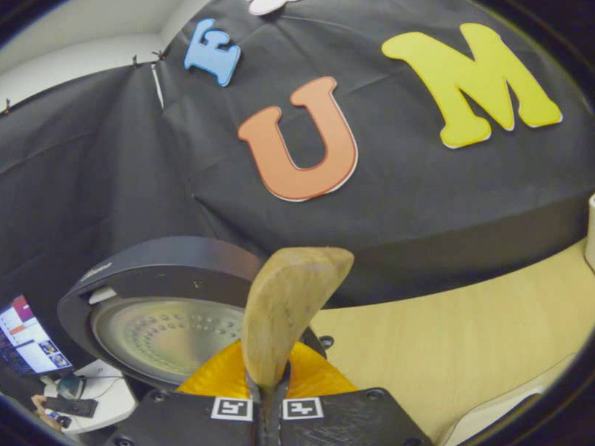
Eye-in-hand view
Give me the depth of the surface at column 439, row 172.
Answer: Looks like 45.1 centimeters.
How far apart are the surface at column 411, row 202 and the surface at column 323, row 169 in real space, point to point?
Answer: Roughly 23.3 centimeters.
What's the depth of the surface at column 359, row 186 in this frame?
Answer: That's 56.7 centimeters.
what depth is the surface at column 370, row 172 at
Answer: 54.0 centimeters.
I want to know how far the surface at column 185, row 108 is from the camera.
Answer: The depth is 77.0 centimeters.
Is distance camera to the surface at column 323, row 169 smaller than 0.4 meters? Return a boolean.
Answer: false
